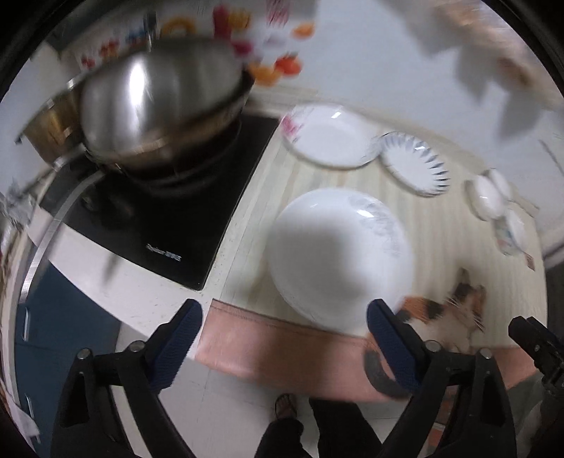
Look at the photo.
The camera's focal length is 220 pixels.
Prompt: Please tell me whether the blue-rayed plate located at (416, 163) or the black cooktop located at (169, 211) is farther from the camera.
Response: the blue-rayed plate

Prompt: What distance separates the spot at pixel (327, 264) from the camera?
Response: 32.4 centimeters

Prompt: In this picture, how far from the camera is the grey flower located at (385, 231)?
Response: 34.3 centimeters

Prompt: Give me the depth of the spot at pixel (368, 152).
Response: 43.1 centimeters

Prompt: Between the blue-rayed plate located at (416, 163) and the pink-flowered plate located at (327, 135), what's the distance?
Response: 22.7 centimeters

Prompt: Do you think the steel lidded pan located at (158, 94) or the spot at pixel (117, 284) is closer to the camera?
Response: the steel lidded pan located at (158, 94)

